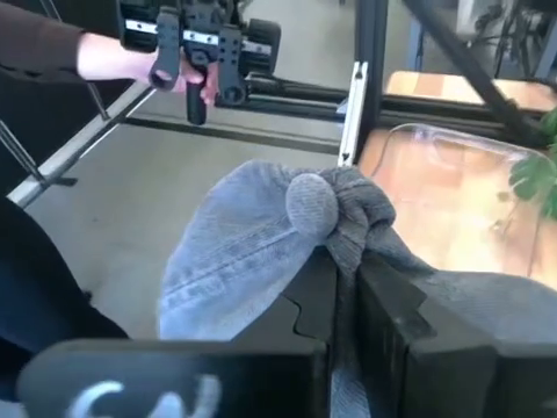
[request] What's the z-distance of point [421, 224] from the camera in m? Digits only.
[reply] 0.46
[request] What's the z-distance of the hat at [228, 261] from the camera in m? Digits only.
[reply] 0.12
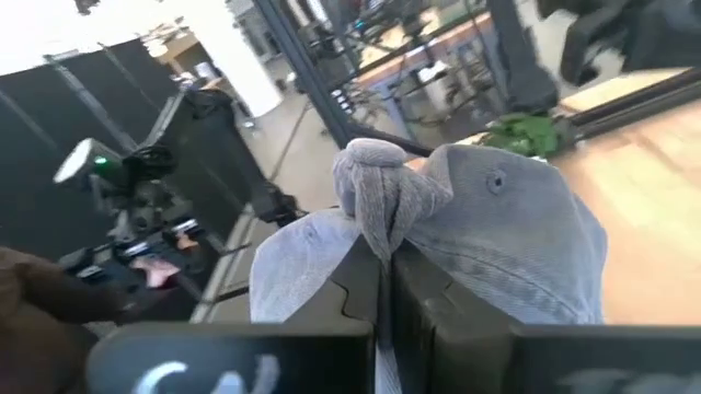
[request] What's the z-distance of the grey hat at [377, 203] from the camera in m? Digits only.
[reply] 0.10
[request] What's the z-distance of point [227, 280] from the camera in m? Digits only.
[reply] 2.86
